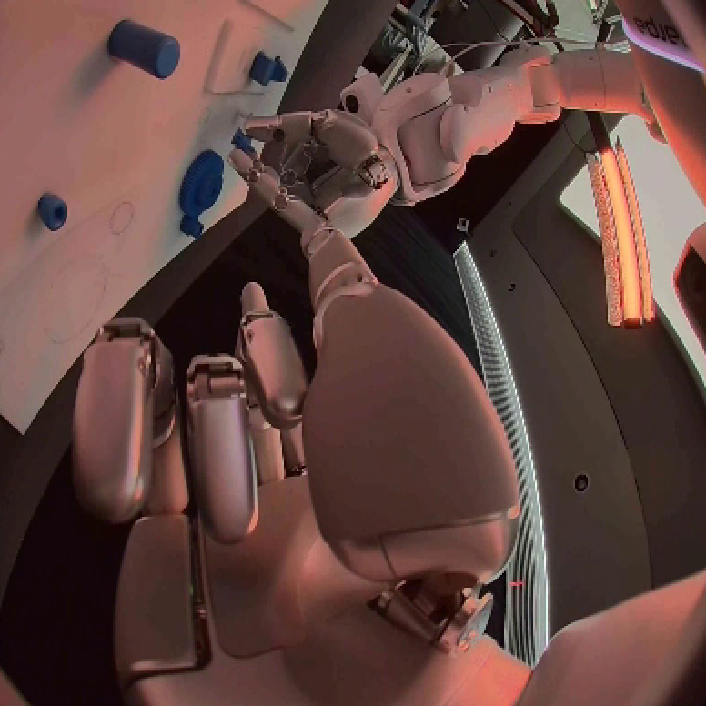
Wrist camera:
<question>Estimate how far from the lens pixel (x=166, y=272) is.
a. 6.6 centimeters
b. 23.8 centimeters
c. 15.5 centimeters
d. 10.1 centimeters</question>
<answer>b</answer>
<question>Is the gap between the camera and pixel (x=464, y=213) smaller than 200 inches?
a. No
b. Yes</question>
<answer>b</answer>
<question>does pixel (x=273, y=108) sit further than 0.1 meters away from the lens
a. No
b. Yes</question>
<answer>b</answer>
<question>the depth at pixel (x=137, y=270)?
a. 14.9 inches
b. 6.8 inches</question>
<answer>b</answer>
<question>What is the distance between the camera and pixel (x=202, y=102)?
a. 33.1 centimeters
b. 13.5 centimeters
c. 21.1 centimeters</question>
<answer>b</answer>
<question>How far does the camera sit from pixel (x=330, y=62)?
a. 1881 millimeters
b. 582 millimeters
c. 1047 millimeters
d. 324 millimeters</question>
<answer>d</answer>
